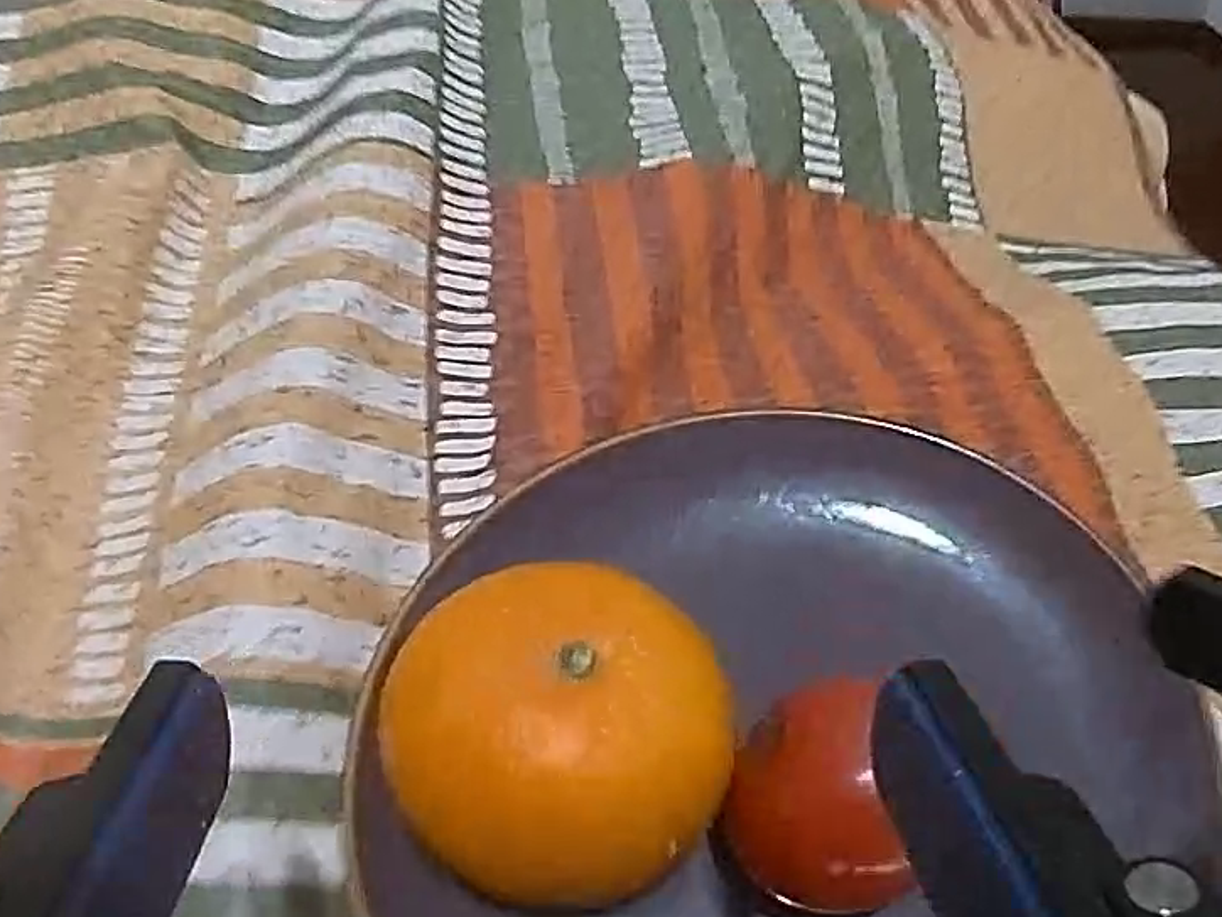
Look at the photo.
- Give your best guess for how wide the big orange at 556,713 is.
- 64 mm
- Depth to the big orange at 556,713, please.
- 173 mm
